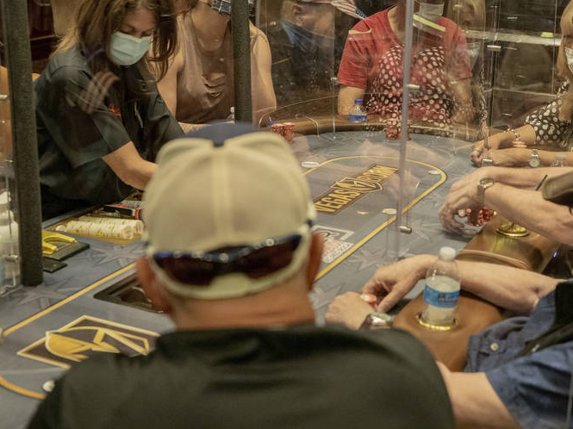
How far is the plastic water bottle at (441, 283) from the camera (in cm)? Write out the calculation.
Endpoints: (449, 246), (435, 330)
Actual span: about 17.4 cm
Apparent span = sqrt((449 - 435)^2 + (330 - 246)^2) = 85 px
Focal length: about 890 px
Distance = focal length * actual span / apparent span = 890 * 17.4 / 85 = 182.2 cm
